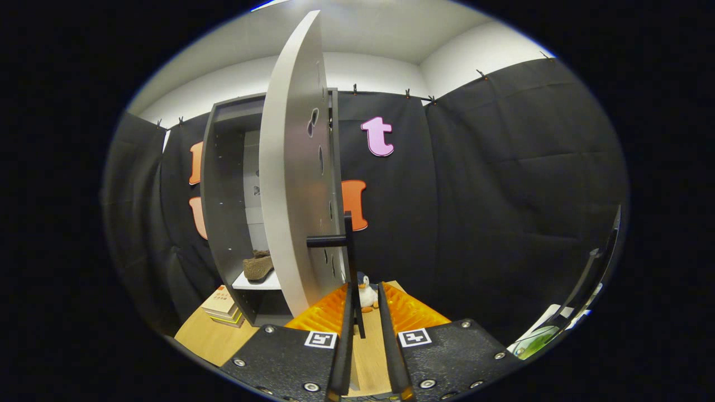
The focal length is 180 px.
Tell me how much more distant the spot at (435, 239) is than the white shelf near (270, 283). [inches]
29.0

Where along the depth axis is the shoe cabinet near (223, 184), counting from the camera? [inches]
17.7

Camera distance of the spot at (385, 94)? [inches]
41.0

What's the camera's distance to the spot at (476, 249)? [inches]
33.8

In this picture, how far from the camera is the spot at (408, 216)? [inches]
43.8

